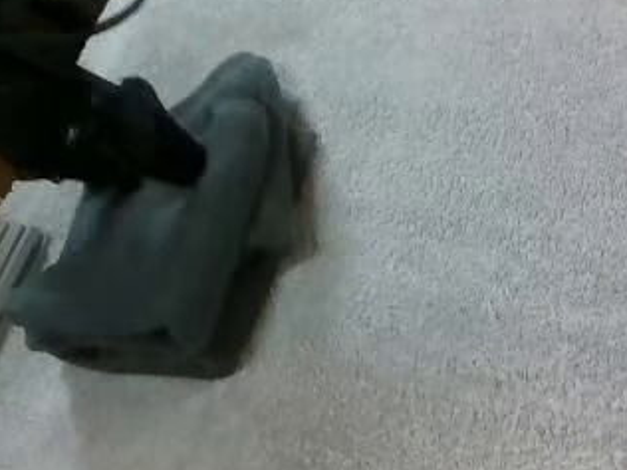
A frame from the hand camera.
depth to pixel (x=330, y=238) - 0.641m
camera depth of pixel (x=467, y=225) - 0.590m
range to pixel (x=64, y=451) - 0.686m
